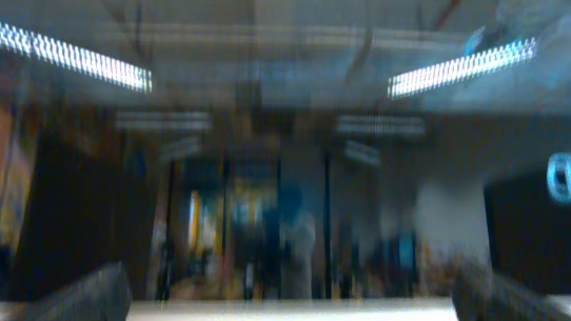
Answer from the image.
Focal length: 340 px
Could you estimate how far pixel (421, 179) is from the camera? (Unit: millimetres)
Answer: approximately 2830 millimetres
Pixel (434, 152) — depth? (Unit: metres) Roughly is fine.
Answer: approximately 2.86 metres
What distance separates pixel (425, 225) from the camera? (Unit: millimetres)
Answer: approximately 2736 millimetres
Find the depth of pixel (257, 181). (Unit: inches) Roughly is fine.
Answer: approximately 112 inches
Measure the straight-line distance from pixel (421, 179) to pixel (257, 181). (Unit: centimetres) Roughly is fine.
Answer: approximately 137 centimetres
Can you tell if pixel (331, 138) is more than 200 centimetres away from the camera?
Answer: yes
